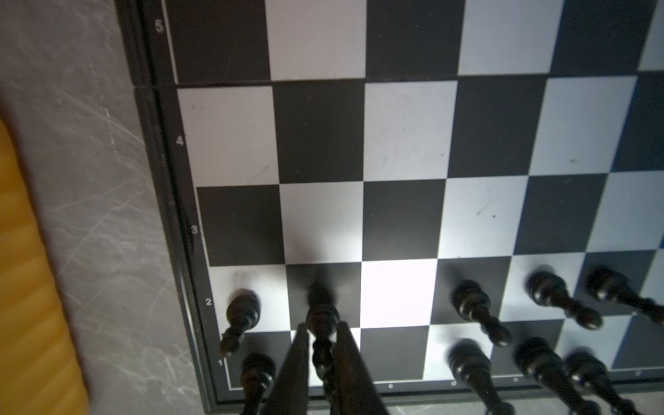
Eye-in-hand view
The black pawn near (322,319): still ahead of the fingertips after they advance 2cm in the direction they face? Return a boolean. false
